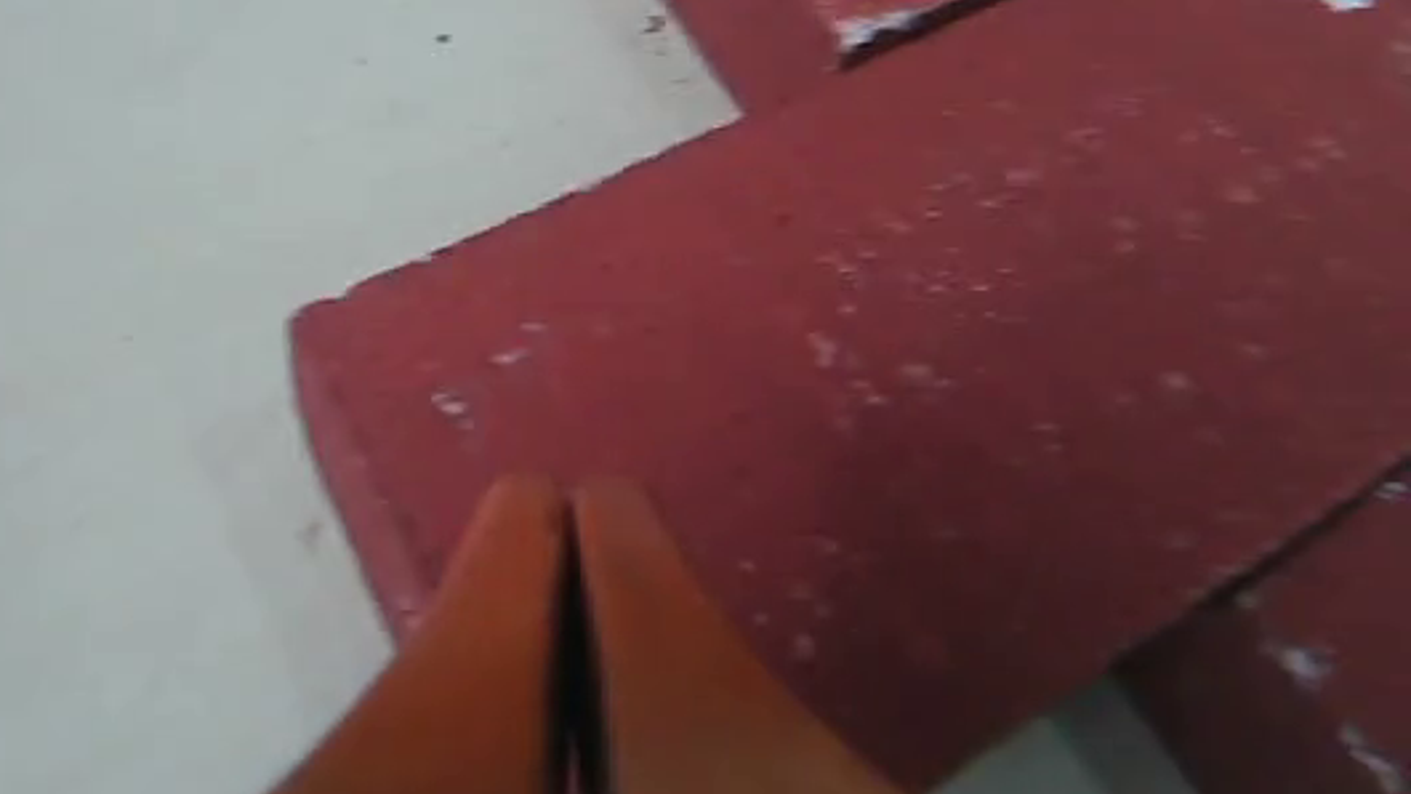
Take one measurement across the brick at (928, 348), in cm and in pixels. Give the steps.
Physical size ≈ 11.9 cm
Edge pixels: (817, 93), (1076, 684)
Size in pixels = sqrt((1076 - 817)^2 + (684 - 93)^2) = 645 px
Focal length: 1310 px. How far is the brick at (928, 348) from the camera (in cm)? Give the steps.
Distance from the camera = focal length * physical size / size in pixels = 1310 * 11.9 / 645 = 24.2 cm
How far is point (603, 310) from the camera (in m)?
0.237
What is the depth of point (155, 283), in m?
0.281
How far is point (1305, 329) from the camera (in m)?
0.257
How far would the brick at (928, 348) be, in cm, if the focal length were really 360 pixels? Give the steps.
Distance from the camera = focal length * physical size / size in pixels = 360 * 11.9 / 645 = 6.6 cm
